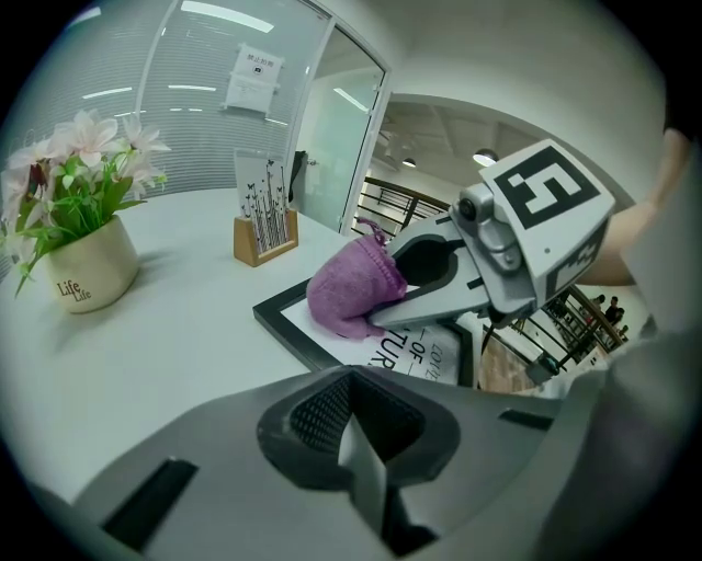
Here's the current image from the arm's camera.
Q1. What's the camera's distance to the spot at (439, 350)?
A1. 16 centimeters.

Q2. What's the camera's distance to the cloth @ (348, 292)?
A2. 12 centimeters.

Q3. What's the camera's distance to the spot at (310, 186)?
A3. 244 centimeters.

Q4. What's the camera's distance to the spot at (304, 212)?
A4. 270 centimeters.

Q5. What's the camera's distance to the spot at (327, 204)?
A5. 235 centimeters.

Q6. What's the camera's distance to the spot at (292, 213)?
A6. 25 centimeters.

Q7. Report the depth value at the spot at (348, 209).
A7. 217 centimeters.

